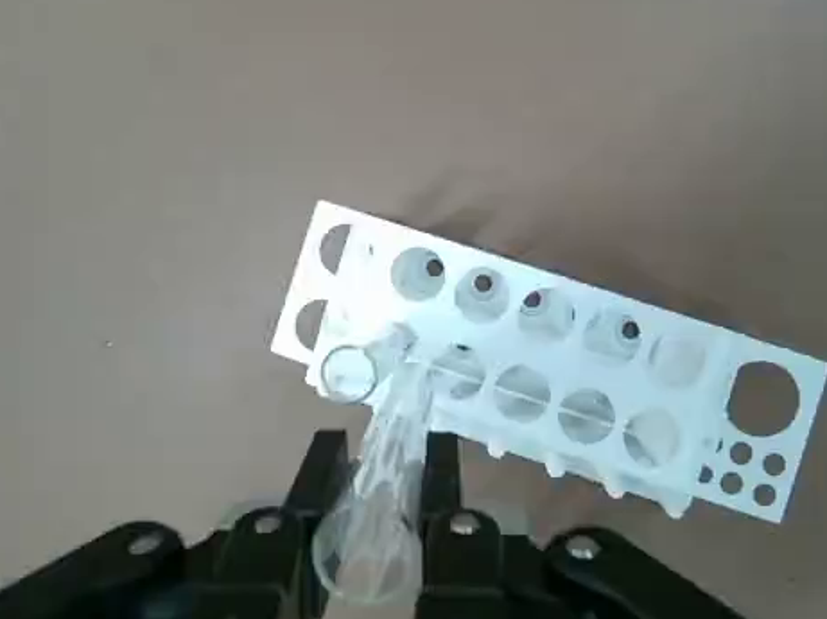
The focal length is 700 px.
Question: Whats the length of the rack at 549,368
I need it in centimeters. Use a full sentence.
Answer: At its longest, the rack at 549,368 measures roughly 22.3 centimeters.

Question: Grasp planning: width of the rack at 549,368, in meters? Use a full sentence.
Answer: Width-wise, the rack at 549,368 comes in at 0.078 meters.

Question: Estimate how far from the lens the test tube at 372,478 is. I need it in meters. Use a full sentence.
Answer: The test tube at 372,478 is at a depth of 0.133 meters.

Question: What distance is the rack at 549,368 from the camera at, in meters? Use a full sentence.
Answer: The depth of the rack at 549,368 is 0.288 meters.

